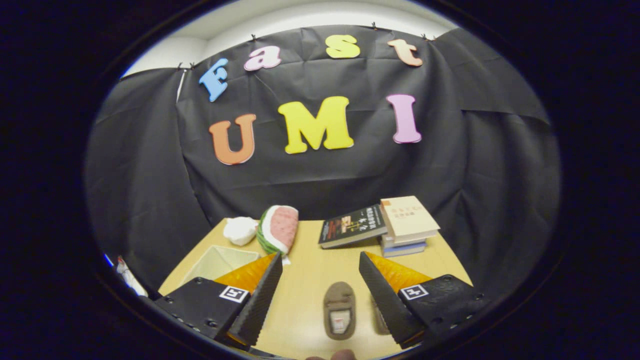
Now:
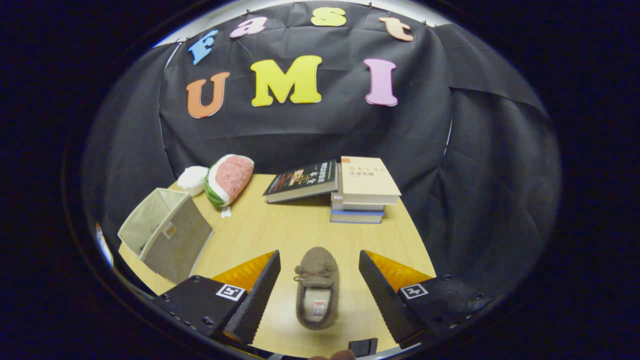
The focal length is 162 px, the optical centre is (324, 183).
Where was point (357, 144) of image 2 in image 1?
[390, 182]
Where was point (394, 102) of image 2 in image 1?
[418, 138]
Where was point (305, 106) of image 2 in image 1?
[339, 151]
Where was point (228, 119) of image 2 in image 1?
[263, 167]
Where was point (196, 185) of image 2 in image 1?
[245, 236]
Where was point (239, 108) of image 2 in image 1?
[272, 155]
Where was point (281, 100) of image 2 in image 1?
[315, 146]
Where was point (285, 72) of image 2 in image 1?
[315, 116]
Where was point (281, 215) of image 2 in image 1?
[339, 258]
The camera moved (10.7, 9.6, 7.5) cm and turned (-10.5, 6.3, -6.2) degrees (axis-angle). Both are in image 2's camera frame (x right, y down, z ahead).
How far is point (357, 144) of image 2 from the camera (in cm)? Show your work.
Match in image 1: (390, 182)
Lens distortion: too large to triangulate
Depth: about 77.2 cm
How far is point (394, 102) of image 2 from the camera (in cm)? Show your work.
Match in image 1: (418, 138)
Lens distortion: too large to triangulate
Depth: about 64.4 cm
